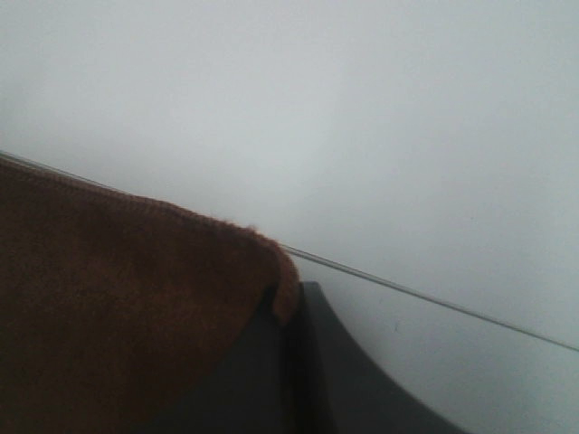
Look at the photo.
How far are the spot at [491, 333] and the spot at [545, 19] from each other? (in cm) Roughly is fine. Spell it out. twenty-two centimetres
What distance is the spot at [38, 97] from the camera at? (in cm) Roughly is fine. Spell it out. twenty-eight centimetres
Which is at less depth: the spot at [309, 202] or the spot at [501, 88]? the spot at [309, 202]
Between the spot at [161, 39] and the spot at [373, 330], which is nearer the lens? the spot at [373, 330]
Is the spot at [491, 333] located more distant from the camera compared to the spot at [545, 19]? no
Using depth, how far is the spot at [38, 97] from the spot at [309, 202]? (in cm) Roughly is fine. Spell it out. eighteen centimetres
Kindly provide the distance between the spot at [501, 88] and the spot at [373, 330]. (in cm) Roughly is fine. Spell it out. eighteen centimetres
